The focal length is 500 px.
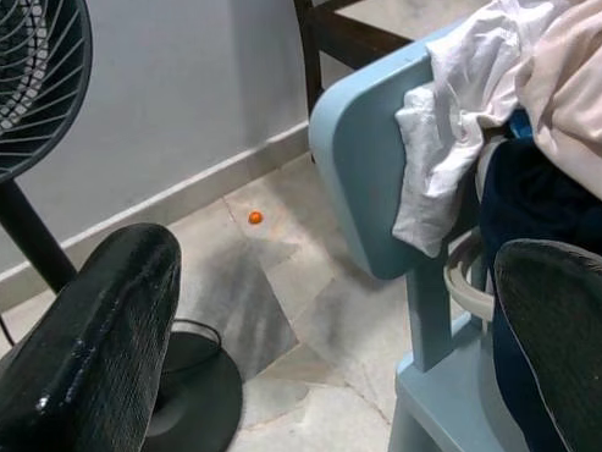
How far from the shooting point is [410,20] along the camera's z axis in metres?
0.940

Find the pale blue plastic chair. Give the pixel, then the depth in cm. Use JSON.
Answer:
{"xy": [374, 175], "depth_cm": 36.6}

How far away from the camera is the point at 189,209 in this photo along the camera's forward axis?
4.133ft

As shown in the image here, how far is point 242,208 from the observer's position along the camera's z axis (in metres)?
1.260

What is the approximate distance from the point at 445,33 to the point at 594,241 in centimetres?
18.6

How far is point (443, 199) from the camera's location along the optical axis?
344mm

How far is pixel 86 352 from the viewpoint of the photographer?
0.199ft

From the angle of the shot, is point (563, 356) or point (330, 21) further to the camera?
point (330, 21)

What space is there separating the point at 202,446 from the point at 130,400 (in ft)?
2.805

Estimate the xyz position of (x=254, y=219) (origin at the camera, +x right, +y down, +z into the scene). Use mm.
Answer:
(-114, -16, 1213)

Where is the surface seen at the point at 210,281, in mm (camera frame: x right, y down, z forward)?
(-202, 125, 1104)

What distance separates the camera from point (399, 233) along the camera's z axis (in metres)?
0.397

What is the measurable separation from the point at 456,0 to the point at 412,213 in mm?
796

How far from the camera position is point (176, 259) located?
0.095 metres

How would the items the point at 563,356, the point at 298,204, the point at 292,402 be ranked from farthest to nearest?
1. the point at 298,204
2. the point at 292,402
3. the point at 563,356

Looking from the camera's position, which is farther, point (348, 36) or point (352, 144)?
point (348, 36)

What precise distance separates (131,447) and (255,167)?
126.3 cm

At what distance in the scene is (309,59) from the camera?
1.117 m
